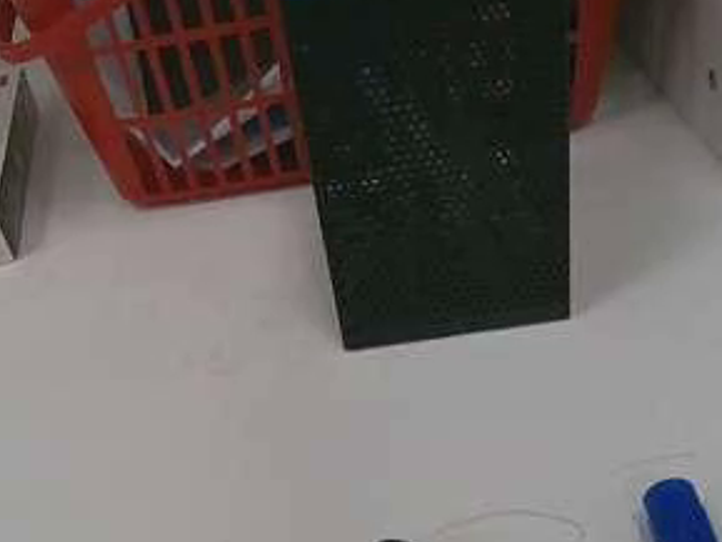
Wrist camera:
[request] How far is the surface at (523, 468) located from the surface at (216, 453)?
[A] 8.7cm
[B] 1.9cm
[C] 4.0cm
[reply] A
[request] How far is the surface at (326, 191) located from the surface at (181, 56)?
[A] 7.0cm
[B] 11.0cm
[reply] B
[request] How far is the surface at (13, 56) located from the surface at (323, 295)?
[A] 8.3cm
[B] 34.8cm
[C] 13.3cm
[D] 21.5cm
[reply] C
[request] In this picture, how far from the camera is the surface at (216, 453)?
[A] 27.6cm
[B] 18.2cm
[C] 42.0cm
[D] 11.9cm
[reply] A
[request] The surface at (181, 56) or the surface at (326, 191), farther from camera?
[A] the surface at (181, 56)
[B] the surface at (326, 191)
[reply] A
[request] Does the surface at (13, 56) fall at a range of less than 55cm from the camera?
[A] No
[B] Yes
[reply] B
[request] How far away from the viewer does the surface at (545, 61) sit?
[A] 25.9cm
[B] 9.0cm
[C] 18.2cm
[D] 12.8cm
[reply] A
[request] Who's farther from the camera here, the surface at (523, 468) or the surface at (323, 295)?
[A] the surface at (523, 468)
[B] the surface at (323, 295)
[reply] B
